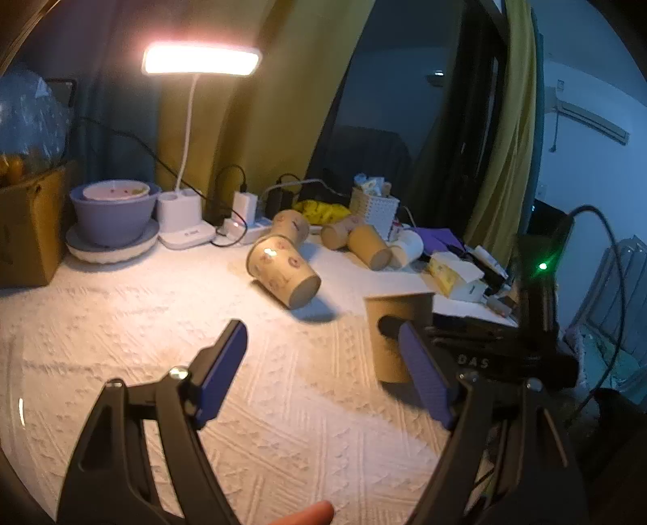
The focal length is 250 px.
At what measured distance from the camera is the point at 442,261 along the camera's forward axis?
46.3 centimetres

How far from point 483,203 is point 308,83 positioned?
98.2cm

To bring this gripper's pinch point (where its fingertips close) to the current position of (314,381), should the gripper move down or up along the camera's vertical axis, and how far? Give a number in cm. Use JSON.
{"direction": "down", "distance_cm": 7.7}

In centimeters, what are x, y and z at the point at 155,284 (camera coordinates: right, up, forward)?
(-21.2, -2.9, 26.4)

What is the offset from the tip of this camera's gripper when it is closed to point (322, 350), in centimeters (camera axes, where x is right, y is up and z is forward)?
(0.2, -6.1, 12.5)

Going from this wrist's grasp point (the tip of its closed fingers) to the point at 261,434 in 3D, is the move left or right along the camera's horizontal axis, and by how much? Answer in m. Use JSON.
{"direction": "left", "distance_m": 0.045}

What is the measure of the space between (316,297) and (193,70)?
35.2 cm

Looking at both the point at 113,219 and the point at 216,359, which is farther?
the point at 113,219

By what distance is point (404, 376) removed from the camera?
0.199m

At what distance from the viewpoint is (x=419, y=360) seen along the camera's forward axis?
93 millimetres

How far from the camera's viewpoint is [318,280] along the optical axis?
0.309 metres

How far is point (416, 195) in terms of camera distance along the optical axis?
119.0 centimetres

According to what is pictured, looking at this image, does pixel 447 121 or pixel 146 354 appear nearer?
pixel 146 354

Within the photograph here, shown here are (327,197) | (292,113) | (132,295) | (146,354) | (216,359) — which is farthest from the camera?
(327,197)

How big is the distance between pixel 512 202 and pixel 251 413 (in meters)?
1.327

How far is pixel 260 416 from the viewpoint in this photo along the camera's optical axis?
165 millimetres

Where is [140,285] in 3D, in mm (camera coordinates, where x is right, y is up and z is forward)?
(-229, -29, 251)

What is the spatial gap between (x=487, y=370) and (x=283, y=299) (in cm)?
23.0

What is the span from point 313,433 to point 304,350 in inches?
3.82

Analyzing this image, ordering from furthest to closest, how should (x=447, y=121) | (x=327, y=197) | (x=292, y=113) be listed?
1. (x=447, y=121)
2. (x=327, y=197)
3. (x=292, y=113)

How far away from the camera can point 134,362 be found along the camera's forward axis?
160 mm

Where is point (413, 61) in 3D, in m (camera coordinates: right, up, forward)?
(0.394, 0.867, 0.751)

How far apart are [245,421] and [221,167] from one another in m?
0.433

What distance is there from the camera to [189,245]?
0.373 meters

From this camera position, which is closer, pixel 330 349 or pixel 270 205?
pixel 330 349

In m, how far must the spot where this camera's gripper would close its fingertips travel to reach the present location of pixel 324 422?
0.108

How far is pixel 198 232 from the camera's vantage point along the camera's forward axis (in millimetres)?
405
